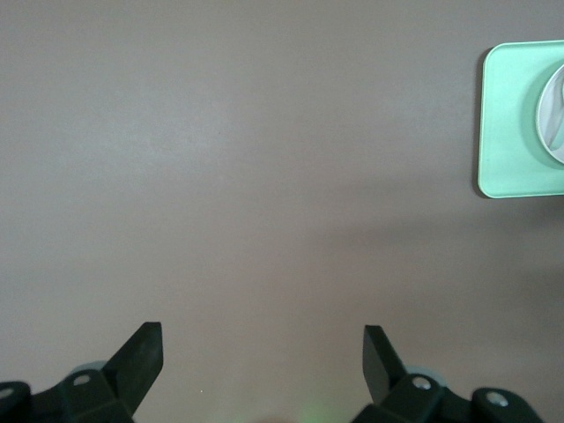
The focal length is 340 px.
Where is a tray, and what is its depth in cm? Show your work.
Position in the image: (515, 166)
Edges: (520, 42), (520, 196)
Size in the image = 196 − 42 = 154 px
Real size ≈ 26.6 cm
Depth = focal length × real size / size in the image = 340 × 26.6 / 154 = 58.7 cm
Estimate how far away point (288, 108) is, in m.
0.594
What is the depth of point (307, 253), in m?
0.639
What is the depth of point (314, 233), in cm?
63.3
